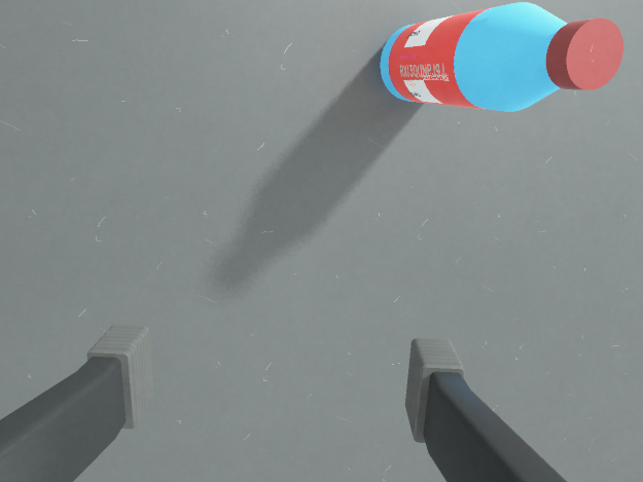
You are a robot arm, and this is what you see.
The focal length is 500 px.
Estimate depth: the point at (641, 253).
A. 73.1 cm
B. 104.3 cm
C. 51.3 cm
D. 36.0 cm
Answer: C
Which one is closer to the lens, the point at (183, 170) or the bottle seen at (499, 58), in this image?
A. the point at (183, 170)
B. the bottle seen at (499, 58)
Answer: B
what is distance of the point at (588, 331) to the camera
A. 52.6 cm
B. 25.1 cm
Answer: A
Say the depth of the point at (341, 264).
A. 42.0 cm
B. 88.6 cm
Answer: A
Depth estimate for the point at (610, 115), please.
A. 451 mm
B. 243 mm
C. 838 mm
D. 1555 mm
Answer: A
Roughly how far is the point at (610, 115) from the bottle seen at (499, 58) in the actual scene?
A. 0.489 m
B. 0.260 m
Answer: B
